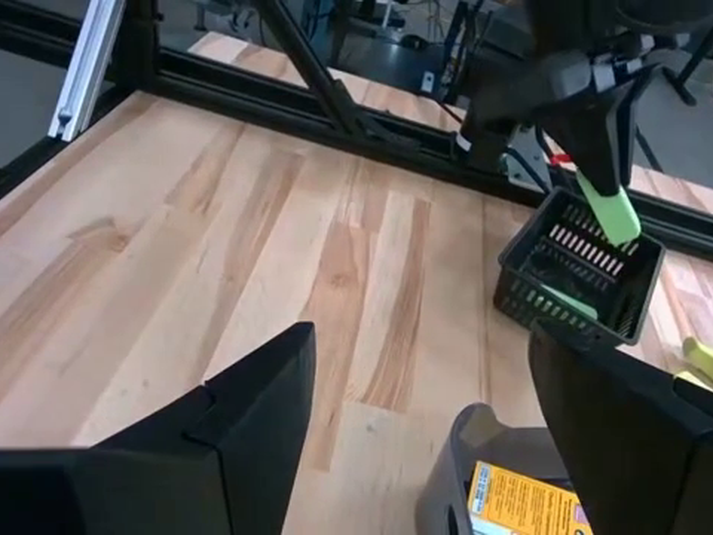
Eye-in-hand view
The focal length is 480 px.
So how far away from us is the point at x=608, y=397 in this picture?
Maybe 7.9 centimetres.
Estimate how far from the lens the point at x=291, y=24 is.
44.7 centimetres or so.
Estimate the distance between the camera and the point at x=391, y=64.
I'd say 256.3 centimetres.
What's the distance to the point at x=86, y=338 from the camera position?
The camera is 30.1 centimetres from the point at x=86, y=338.
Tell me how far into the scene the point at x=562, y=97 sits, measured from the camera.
I'd say 23.1 centimetres.
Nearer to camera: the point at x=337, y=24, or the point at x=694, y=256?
The point at x=694, y=256 sits closer.
